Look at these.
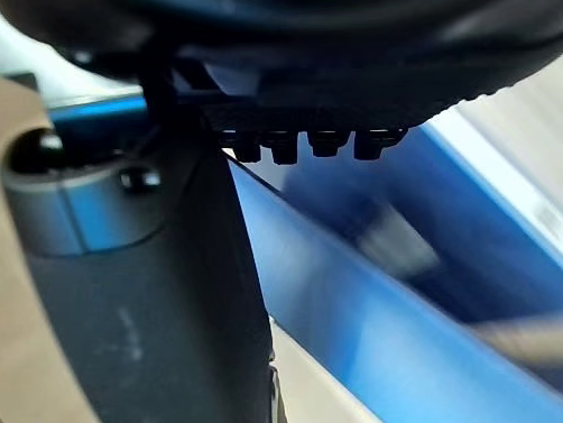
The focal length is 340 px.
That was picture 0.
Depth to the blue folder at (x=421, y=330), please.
approx. 0.085 metres
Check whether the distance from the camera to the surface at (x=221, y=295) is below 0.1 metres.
yep
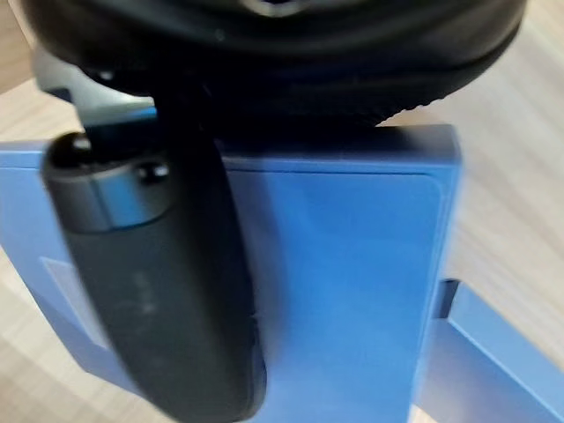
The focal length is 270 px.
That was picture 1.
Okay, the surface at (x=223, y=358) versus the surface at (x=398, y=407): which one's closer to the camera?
the surface at (x=223, y=358)
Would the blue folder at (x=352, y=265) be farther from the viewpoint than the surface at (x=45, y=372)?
nope
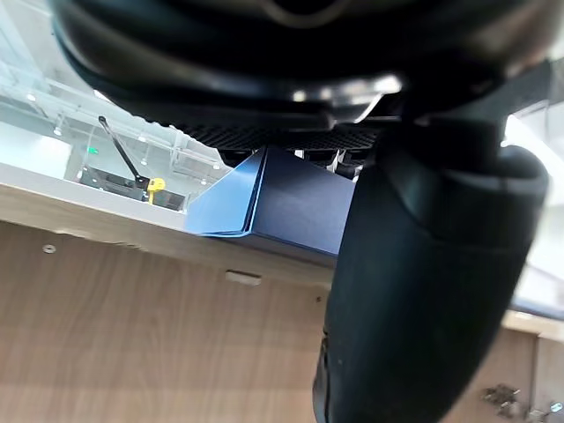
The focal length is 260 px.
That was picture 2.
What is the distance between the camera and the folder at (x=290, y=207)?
approx. 0.087 metres
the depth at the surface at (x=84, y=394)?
approx. 0.273 metres
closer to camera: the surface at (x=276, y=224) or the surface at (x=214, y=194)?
the surface at (x=276, y=224)
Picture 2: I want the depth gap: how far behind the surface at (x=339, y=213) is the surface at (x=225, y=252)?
approx. 0.070 metres
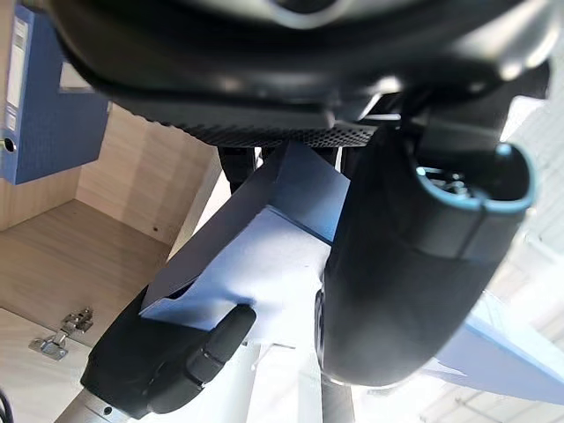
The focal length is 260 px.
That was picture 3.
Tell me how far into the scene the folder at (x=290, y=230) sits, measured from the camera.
approx. 0.083 metres
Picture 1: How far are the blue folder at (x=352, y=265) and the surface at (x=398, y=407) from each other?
approx. 0.064 metres
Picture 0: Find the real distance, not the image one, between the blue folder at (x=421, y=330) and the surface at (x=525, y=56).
approx. 0.066 metres
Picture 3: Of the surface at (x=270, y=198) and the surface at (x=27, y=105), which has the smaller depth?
the surface at (x=270, y=198)
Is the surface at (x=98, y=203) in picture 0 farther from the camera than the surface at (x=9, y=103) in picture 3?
nope
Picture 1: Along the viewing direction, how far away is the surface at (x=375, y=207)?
approx. 0.060 metres
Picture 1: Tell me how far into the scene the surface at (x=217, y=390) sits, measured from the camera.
approx. 0.073 metres
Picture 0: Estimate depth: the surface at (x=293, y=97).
approx. 0.058 metres
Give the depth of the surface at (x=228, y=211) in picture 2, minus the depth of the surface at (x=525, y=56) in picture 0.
0.048 metres
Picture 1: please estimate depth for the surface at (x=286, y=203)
approx. 0.066 metres
